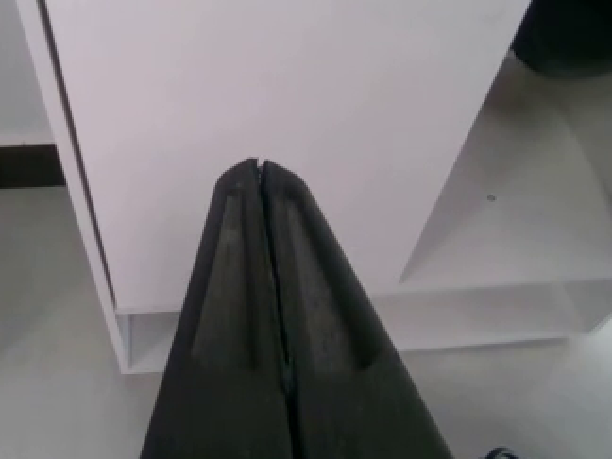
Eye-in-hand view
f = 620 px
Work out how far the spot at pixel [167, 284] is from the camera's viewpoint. 0.430 metres
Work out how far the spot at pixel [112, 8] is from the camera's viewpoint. 0.248 metres
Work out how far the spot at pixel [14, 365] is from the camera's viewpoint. 0.536 metres
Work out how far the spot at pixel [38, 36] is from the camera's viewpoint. 0.250 metres
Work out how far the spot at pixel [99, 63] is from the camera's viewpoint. 0.268 metres
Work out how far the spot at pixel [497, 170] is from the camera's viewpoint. 0.578 metres
